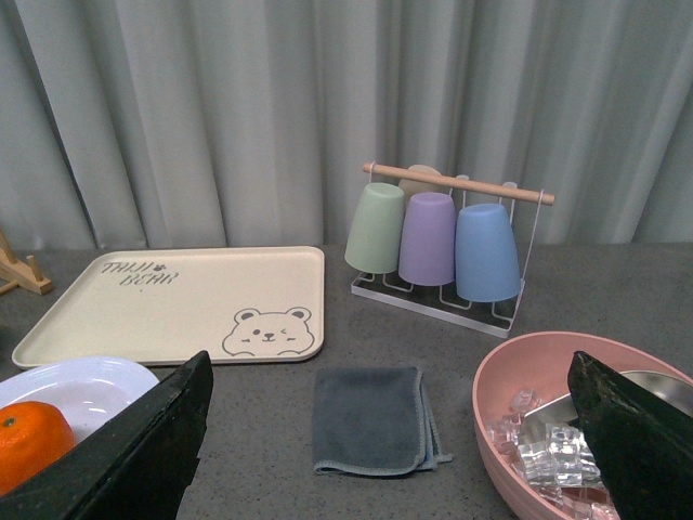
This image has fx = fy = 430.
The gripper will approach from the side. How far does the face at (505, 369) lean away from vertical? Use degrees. 10 degrees.
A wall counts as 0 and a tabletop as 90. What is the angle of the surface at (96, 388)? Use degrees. 47 degrees.
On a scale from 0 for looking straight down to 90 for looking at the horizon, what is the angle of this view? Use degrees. 61 degrees.
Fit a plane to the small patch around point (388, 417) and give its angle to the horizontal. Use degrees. 3 degrees.
